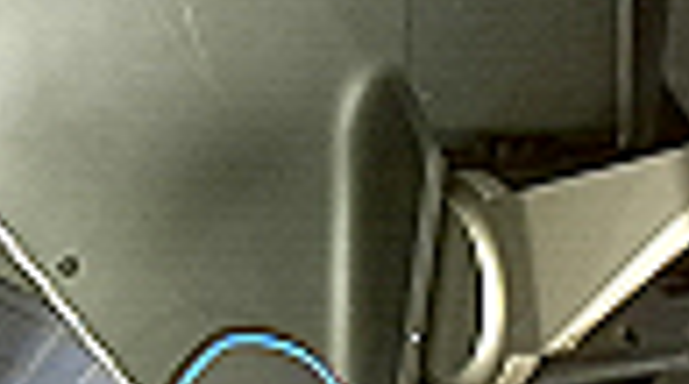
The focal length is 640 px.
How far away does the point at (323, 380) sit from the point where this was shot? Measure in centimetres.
It's about 36.9 centimetres away.
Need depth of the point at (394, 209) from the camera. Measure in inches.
Looks like 13.5 inches.
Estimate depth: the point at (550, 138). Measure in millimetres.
Its depth is about 444 millimetres.
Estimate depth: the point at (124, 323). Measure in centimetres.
Looks like 32.1 centimetres.
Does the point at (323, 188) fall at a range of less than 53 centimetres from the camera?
Yes.
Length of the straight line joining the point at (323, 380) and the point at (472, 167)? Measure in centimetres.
Around 16.4 centimetres.
